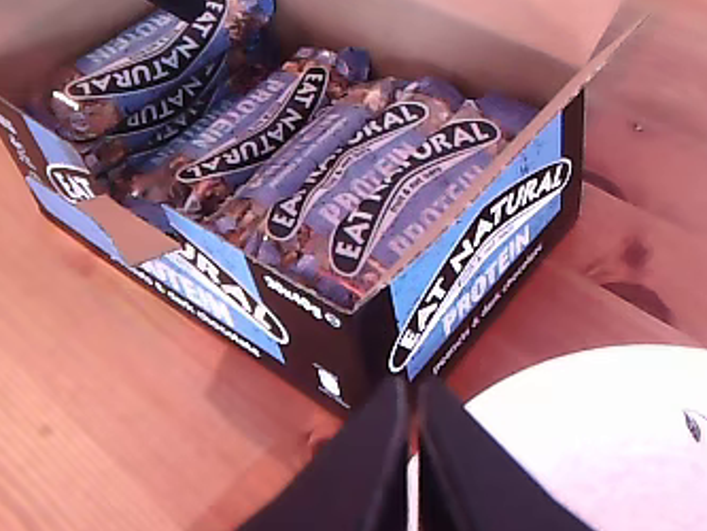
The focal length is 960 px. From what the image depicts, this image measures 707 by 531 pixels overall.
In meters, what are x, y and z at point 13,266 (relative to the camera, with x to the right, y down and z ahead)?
(-0.161, 0.000, 0.466)

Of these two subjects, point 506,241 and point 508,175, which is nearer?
point 508,175

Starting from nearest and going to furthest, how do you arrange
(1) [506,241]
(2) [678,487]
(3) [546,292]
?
(2) [678,487] < (1) [506,241] < (3) [546,292]

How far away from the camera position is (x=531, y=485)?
0.10 meters

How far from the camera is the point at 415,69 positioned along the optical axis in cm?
44.5

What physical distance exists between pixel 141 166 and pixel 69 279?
62 millimetres

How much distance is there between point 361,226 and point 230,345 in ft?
0.32

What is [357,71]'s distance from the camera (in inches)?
18.35

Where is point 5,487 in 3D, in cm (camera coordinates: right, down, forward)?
(-13.6, 8.6, 39.1)

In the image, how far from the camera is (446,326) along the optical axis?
365mm

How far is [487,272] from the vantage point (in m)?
0.37

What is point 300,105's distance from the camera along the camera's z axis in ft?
1.49

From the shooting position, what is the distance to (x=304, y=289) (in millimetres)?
316

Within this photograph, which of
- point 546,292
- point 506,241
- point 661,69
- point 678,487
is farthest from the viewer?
point 661,69

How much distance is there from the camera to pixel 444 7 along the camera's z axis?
399mm

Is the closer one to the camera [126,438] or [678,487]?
[678,487]

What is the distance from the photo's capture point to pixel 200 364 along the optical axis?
0.41 meters

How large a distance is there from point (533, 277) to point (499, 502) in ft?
1.08

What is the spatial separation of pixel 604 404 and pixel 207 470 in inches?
6.04

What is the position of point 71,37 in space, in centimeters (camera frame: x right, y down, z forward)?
(-13.6, -11.0, 46.4)

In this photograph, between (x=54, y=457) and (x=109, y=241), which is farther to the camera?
(x=109, y=241)

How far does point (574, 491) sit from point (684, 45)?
27.0 cm

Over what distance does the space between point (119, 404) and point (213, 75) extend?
172 millimetres
